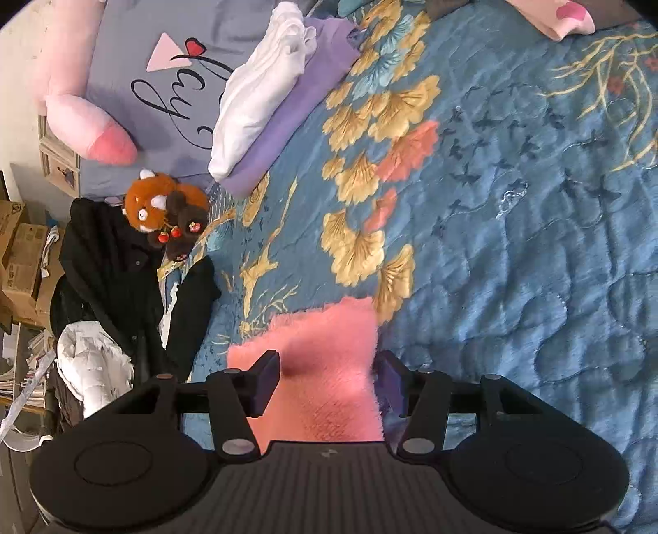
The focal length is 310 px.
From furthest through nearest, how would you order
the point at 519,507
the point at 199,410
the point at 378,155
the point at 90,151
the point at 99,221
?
the point at 99,221
the point at 90,151
the point at 378,155
the point at 199,410
the point at 519,507

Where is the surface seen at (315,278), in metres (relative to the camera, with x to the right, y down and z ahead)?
(-0.011, -0.005, 0.235)

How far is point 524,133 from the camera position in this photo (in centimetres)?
11.3

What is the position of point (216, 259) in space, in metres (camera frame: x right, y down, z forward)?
(-0.225, -0.053, 0.579)

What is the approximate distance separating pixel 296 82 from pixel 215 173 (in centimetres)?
15.4

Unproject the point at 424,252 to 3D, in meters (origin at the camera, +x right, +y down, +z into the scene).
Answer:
(0.051, -0.018, 0.157)

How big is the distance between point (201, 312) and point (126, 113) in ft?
1.762

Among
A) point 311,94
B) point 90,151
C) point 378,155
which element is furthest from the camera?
point 90,151

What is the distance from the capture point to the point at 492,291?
0.123 metres

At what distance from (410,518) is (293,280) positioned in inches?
9.32

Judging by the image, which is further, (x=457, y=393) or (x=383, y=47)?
(x=383, y=47)

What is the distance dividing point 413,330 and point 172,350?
0.591m

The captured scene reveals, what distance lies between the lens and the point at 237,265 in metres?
0.433

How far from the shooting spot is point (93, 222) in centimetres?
71.8

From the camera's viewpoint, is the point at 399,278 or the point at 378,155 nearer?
the point at 399,278

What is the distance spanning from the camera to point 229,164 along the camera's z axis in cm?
33.0

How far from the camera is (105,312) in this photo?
664 mm

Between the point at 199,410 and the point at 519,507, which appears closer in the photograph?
the point at 519,507

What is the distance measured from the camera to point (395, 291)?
0.556 feet

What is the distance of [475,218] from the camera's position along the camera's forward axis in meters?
0.134

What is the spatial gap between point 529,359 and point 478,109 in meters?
0.134

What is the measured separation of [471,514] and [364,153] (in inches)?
8.65

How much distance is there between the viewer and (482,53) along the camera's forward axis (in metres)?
0.133
